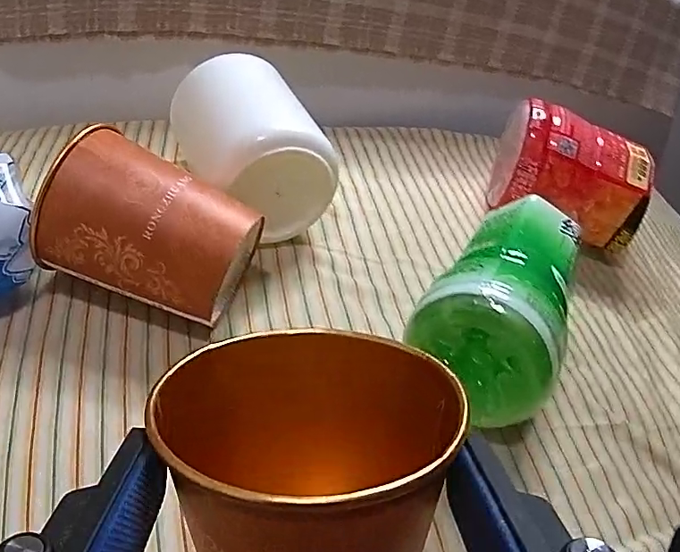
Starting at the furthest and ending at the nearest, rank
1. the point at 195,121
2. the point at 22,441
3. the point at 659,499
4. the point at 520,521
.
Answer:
the point at 195,121
the point at 659,499
the point at 22,441
the point at 520,521

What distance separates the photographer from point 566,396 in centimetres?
25.0

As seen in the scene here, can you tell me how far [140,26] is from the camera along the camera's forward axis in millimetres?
322

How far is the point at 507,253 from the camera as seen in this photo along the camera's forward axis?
0.735 feet

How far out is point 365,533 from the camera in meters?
0.091

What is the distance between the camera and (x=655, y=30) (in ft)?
1.408

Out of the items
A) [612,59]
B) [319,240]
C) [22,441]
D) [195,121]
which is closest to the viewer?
[22,441]

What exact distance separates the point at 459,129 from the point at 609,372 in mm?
263

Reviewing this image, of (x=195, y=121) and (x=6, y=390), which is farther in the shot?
(x=195, y=121)

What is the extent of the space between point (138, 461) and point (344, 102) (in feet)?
1.175

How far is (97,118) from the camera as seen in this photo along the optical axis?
0.355m

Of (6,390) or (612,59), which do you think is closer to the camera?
(6,390)

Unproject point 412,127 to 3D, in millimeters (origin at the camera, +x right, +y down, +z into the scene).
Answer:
(60, -122, 437)

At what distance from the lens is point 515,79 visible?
1.433ft

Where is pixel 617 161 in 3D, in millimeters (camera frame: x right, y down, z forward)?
(174, -73, 309)

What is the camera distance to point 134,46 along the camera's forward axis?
33.2 cm

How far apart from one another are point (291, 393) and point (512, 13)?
376mm

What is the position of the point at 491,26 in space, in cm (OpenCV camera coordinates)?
(12.1, -19.8, 39.3)

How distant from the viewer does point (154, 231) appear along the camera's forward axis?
0.199m

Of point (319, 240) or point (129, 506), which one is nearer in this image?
point (129, 506)

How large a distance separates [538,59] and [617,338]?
0.256 metres

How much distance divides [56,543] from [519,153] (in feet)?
1.018

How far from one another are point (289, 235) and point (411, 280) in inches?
2.68
